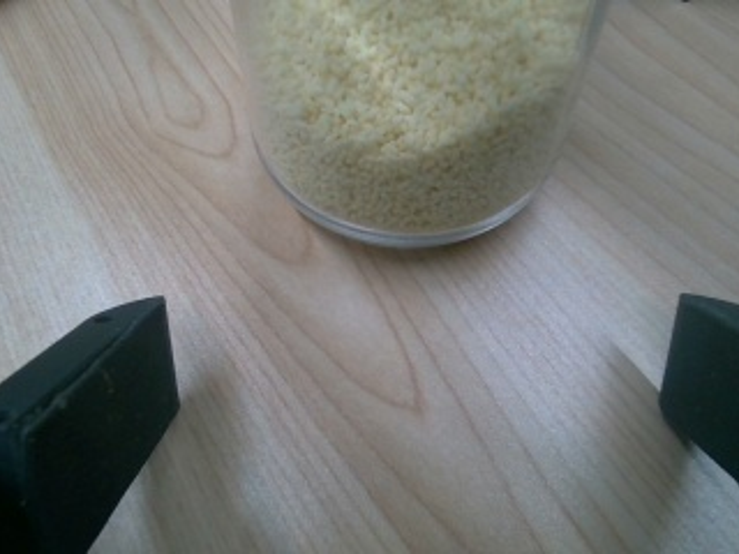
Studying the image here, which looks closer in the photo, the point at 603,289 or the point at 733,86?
the point at 603,289

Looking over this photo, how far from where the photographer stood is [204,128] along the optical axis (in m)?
0.157

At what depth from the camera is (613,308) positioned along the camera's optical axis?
0.416 ft

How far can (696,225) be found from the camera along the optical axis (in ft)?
0.458

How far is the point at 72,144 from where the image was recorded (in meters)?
0.153

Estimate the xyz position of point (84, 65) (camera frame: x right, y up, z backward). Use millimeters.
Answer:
(-98, 73, -171)

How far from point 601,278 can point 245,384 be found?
94mm

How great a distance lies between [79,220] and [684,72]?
0.197 meters

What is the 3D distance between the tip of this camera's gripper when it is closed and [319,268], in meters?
0.030

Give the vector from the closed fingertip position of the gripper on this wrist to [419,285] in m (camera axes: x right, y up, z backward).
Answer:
(0.004, 0.005, -0.017)

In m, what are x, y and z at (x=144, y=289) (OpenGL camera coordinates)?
(-0.058, -0.003, -0.128)

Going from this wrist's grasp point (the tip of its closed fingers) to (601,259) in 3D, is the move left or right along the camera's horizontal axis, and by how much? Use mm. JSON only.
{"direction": "right", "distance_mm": 53}

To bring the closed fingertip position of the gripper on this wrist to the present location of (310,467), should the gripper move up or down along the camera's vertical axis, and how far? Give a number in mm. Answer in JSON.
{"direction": "down", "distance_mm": 34}

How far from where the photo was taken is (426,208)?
4.36 inches

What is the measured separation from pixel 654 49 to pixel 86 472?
0.204 m

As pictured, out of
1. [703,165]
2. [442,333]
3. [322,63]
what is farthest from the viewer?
[703,165]

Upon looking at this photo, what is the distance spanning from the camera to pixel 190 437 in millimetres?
110

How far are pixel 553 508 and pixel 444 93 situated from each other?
8.7 cm

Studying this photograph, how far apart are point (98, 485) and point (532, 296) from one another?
0.102 meters

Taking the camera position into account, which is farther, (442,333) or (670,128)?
(670,128)

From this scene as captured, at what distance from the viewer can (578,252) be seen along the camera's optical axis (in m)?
0.135

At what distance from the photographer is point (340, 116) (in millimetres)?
99

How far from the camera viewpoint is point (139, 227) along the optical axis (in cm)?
13.7

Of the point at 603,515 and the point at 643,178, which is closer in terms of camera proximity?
the point at 603,515

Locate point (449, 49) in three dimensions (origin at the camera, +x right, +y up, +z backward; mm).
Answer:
(14, 41, -91)

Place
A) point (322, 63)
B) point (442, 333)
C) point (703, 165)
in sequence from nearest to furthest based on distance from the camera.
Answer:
point (322, 63), point (442, 333), point (703, 165)

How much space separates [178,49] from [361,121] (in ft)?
0.369
